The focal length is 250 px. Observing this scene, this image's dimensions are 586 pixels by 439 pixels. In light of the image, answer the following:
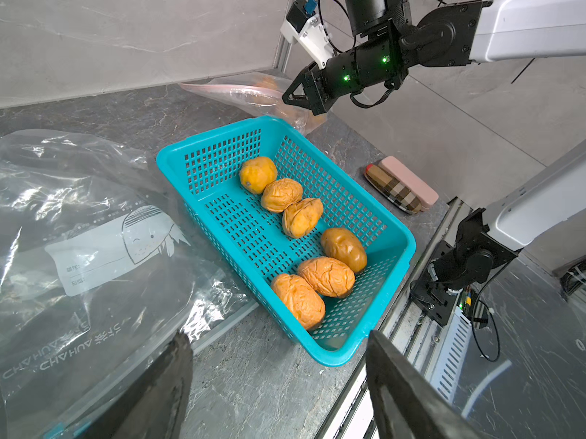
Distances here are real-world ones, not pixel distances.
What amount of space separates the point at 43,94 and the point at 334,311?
676 mm

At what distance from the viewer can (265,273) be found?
15.77 inches

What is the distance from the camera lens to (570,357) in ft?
1.71

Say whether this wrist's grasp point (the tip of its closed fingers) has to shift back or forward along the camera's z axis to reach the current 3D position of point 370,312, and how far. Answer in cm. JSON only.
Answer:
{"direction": "forward", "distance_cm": 20.6}

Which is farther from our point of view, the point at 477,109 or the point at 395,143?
the point at 395,143

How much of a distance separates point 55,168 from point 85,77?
31.1cm

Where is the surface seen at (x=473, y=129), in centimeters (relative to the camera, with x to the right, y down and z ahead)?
(45.7, -21.6, 64.5)

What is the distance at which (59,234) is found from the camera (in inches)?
11.65

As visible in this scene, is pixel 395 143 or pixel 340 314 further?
pixel 395 143

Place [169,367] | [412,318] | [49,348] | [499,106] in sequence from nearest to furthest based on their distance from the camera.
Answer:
[169,367], [49,348], [412,318], [499,106]

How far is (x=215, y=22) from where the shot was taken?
24.55 inches

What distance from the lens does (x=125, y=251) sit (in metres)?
0.33

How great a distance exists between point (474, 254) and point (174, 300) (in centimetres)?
46.8

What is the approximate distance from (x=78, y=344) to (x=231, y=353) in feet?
0.58

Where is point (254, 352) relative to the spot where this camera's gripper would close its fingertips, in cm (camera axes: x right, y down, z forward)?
(-4.8, 12.0, 23.6)

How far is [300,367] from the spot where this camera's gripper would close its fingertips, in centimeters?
28.5

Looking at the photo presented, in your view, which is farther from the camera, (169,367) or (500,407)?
(500,407)

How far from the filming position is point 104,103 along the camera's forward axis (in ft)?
1.61

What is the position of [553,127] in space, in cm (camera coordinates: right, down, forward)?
(56.0, -18.6, 55.5)

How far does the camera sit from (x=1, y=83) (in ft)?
1.33

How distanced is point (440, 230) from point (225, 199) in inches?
20.32

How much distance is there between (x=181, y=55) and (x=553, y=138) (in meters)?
0.90

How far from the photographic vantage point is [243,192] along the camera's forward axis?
18.86 inches

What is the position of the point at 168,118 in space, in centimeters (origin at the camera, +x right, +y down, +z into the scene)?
(-28.1, -21.3, 52.9)

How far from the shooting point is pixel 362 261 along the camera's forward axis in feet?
1.36

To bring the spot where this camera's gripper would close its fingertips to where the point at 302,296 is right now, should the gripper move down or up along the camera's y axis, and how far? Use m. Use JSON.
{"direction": "down", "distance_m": 0.050}

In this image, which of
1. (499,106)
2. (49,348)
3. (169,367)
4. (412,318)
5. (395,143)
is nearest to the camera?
(169,367)
